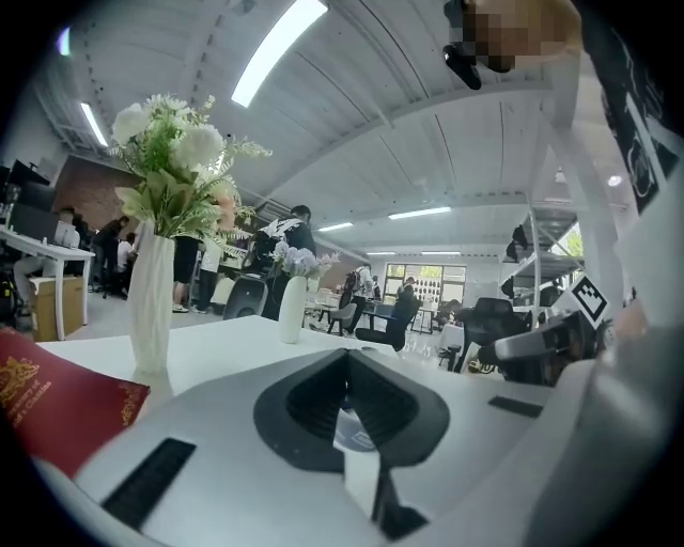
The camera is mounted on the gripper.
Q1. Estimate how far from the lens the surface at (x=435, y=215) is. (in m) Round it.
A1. about 3.2 m

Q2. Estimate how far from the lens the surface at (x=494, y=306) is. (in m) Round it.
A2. about 1.1 m

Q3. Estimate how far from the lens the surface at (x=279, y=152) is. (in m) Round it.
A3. about 2.1 m

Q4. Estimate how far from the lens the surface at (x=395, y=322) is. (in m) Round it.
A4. about 1.9 m

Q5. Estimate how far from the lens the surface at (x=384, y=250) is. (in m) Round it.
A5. about 5.0 m

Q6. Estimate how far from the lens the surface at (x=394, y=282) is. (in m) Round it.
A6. about 4.7 m

